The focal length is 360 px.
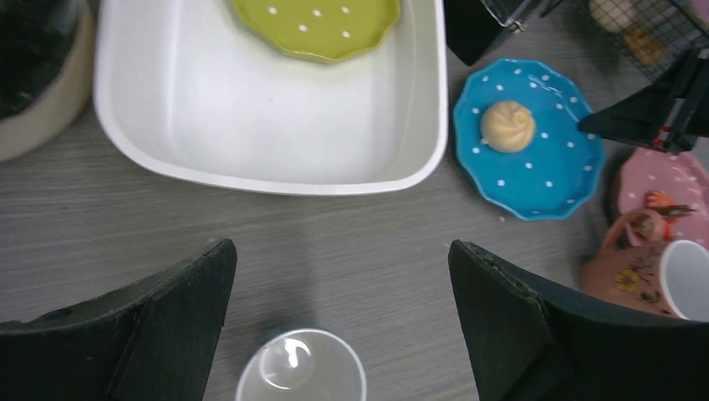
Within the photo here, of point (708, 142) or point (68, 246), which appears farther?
point (708, 142)

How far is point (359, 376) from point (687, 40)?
1.813 feet

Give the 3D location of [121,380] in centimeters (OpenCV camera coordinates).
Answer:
(-4.7, 3.6, 7.1)

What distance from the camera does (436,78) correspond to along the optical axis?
13.12 inches

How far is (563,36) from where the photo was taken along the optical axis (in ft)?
1.67

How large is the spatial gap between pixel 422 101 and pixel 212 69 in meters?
0.21

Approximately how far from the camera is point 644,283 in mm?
349

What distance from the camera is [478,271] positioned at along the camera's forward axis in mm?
116

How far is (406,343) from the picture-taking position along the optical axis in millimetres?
356

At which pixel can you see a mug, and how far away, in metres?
[301,368], 0.312 metres

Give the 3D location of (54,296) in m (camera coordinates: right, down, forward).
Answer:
(-0.235, 0.075, 0.281)

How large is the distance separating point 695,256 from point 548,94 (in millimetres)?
233

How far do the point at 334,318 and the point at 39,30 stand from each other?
0.29m

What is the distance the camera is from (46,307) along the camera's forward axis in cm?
27.8

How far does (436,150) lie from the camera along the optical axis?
12.33 inches

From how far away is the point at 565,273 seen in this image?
429 mm

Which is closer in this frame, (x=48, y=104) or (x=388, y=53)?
(x=48, y=104)

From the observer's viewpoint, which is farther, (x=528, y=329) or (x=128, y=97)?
(x=128, y=97)
